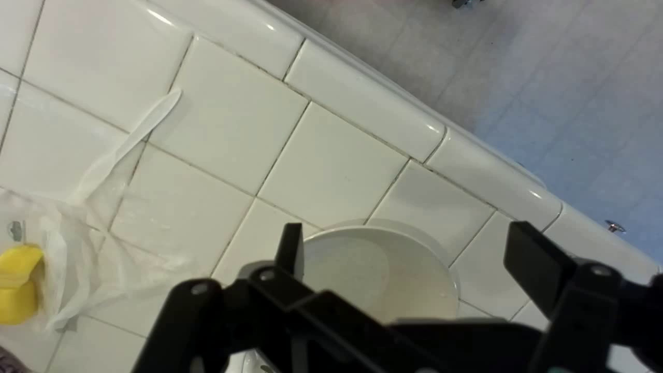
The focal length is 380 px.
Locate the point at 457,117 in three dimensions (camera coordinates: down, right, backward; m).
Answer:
(-0.236, 0.405, -1.252)

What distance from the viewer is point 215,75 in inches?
13.26

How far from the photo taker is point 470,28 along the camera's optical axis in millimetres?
1152

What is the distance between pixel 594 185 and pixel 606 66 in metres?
0.410

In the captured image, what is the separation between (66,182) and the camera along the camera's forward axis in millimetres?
368

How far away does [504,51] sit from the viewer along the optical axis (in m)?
1.180

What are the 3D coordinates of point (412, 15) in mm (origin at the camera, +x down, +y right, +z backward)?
(-518, 232, -1131)

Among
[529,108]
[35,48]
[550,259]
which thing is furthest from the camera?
[529,108]

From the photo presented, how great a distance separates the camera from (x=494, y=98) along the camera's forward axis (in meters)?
1.233

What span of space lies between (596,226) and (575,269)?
35.3 cm

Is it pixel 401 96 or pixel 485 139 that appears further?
pixel 485 139

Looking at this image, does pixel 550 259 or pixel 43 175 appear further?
pixel 43 175

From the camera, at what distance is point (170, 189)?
375mm

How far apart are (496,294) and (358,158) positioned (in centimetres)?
23.0

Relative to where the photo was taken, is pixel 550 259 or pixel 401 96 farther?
pixel 401 96

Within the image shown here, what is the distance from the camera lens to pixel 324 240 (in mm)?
377

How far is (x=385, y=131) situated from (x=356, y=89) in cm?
4.7

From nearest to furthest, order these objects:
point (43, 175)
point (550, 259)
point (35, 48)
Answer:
1. point (550, 259)
2. point (35, 48)
3. point (43, 175)

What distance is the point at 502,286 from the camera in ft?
1.407

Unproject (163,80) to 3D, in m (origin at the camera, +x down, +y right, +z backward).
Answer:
(-0.097, -0.151, -0.337)

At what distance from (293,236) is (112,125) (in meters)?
0.290

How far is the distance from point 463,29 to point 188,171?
105.7 cm

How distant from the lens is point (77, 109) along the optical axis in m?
0.343
